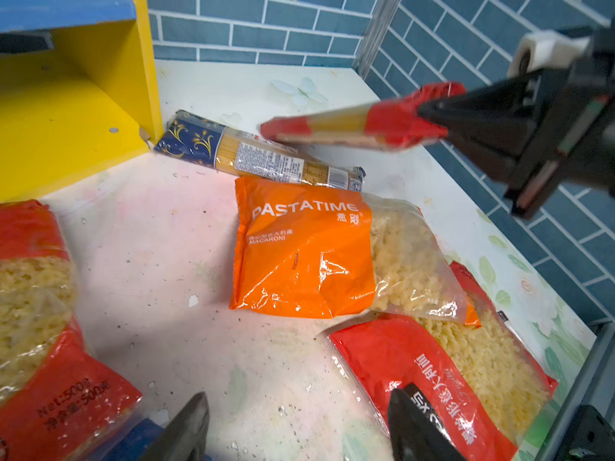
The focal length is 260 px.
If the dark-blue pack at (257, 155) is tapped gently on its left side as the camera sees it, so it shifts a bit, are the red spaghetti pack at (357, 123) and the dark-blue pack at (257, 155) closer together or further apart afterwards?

closer together

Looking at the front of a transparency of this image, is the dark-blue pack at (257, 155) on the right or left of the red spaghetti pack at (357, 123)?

left

